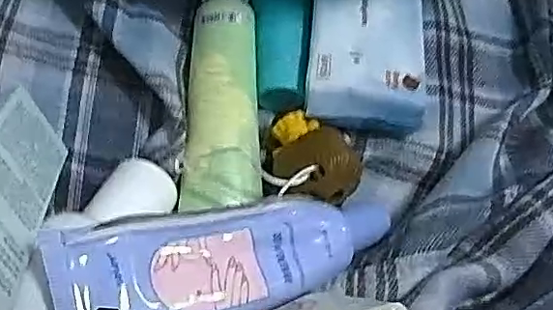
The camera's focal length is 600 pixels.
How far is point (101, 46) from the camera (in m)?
0.210
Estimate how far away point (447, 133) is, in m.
0.222
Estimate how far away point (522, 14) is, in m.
0.255
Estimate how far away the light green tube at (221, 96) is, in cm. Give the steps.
Real size ~ 2.4 cm
Opposite edges: (186, 96), (257, 96)
Apparent size = 257 - 186 = 71 px
Depth = focal length * real size / apparent size = 600 * 2.4 / 71 = 20.3 cm
